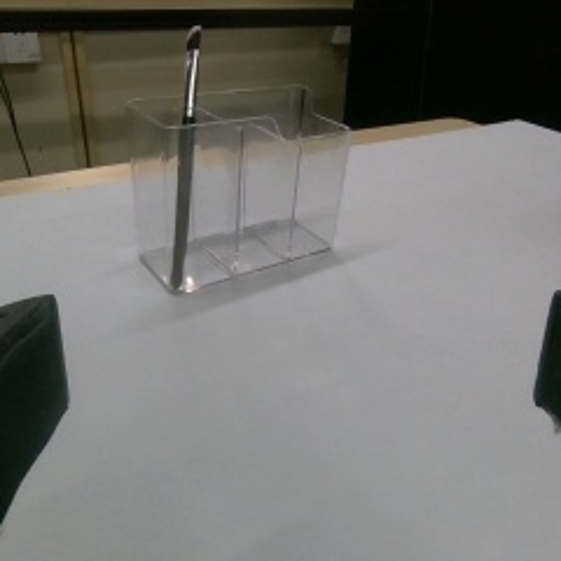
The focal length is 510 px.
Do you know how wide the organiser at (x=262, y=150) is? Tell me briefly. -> 13.3 centimetres
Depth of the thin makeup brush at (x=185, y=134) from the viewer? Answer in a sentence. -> It's about 25.1 centimetres away.
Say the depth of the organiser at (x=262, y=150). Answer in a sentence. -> The camera is 28.2 centimetres from the organiser at (x=262, y=150).
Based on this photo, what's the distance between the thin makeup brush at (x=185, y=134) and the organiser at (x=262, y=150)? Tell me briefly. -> About 5.0 centimetres.
